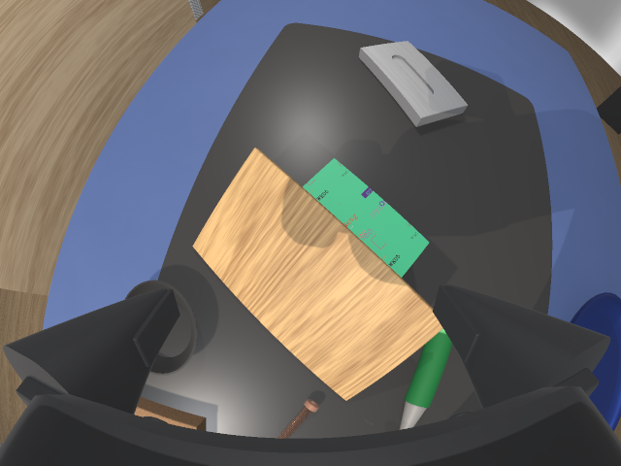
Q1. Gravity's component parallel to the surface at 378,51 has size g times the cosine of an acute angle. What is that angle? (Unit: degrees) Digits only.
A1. 90

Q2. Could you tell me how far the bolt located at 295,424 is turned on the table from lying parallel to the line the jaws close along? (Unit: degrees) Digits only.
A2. 53

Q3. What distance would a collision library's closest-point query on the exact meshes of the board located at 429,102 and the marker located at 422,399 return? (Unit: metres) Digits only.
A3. 0.15

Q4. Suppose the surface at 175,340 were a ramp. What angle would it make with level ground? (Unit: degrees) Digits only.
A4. 0

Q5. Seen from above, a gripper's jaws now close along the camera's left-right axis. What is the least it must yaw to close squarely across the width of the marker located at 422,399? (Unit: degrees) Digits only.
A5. 20

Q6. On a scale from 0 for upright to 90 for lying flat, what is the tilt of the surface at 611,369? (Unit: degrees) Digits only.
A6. 90

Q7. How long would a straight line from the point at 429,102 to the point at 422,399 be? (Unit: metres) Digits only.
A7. 0.22

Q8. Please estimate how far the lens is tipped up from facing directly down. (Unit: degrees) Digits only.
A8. 15

